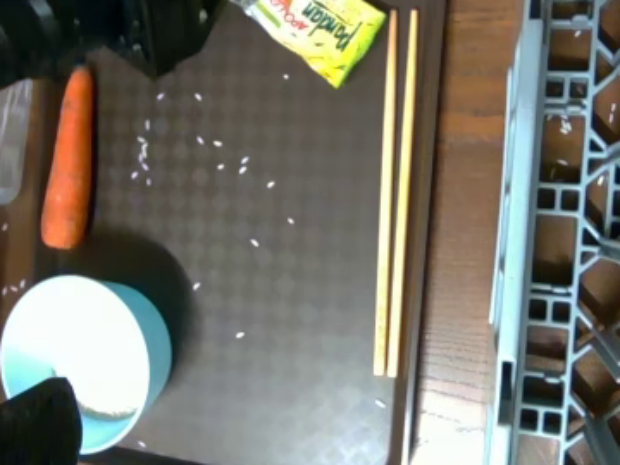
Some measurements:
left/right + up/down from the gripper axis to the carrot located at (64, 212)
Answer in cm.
22.4 cm to the left, then 9.3 cm down
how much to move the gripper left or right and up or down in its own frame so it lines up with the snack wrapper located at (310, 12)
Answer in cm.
4.3 cm to the left, then 4.1 cm up
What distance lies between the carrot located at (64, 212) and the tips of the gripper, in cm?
38.1 cm
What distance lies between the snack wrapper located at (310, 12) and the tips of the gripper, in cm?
32.6 cm
